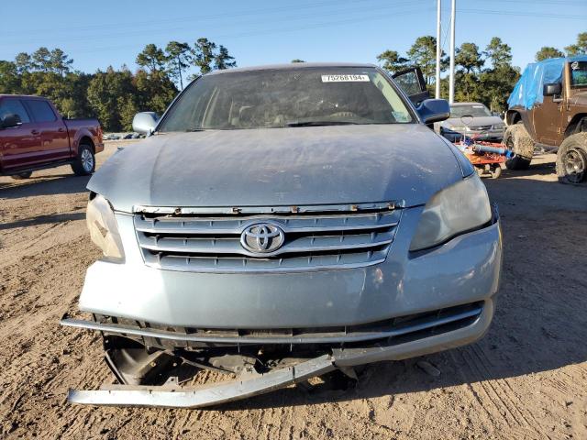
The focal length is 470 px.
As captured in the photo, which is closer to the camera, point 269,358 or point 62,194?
point 269,358

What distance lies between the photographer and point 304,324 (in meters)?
1.74

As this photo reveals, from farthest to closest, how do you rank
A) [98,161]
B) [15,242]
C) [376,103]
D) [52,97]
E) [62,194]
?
[52,97] > [98,161] > [62,194] > [15,242] > [376,103]

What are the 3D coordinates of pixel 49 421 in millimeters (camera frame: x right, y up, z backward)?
(-1116, -919, -2127)

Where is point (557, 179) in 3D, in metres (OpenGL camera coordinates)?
(5.02, 0.78, -8.88)

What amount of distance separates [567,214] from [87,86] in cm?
6809

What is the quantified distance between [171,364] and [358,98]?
2.17 metres

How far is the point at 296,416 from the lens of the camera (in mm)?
2088

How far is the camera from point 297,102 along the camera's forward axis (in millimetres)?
3297

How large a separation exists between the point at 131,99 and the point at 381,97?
5830 centimetres

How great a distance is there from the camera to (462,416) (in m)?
2.05

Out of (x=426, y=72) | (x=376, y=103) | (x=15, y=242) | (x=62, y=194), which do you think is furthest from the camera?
(x=426, y=72)

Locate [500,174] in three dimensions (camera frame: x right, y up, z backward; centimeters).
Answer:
(429, 94, -967)

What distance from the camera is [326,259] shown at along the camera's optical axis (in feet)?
5.82

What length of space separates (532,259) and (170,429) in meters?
3.47

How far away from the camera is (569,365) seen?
7.98ft

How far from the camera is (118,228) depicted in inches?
77.4

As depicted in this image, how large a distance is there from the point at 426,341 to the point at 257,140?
55.8 inches

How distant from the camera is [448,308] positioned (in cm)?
187

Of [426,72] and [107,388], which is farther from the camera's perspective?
[426,72]

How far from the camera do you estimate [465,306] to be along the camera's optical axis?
1903 mm

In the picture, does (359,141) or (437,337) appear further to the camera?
(359,141)

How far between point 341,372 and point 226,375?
24.6 inches
